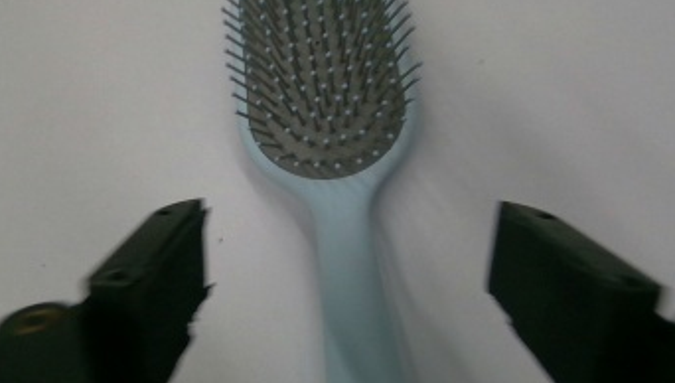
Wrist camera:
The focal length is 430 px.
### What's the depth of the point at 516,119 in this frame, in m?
~0.186 m.

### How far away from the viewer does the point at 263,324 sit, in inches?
~6.7 in.

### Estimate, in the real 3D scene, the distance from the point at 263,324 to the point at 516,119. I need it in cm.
~13.5 cm.

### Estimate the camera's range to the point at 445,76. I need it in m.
~0.192 m.

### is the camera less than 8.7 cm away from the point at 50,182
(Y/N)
N.

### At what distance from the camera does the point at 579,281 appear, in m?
~0.072 m.

